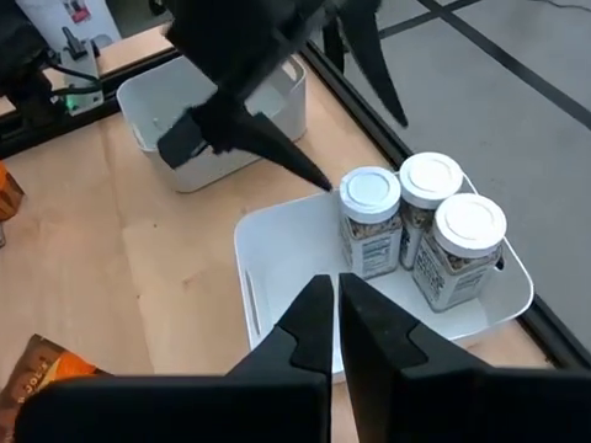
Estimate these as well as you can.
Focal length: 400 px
depth reading for the white cap at column 469, row 227 (mm): 260
the white-capped spice jar at column 458, row 254 depth (from camera) (mm): 261
the white cap at column 469, row 227 width (mm): 44
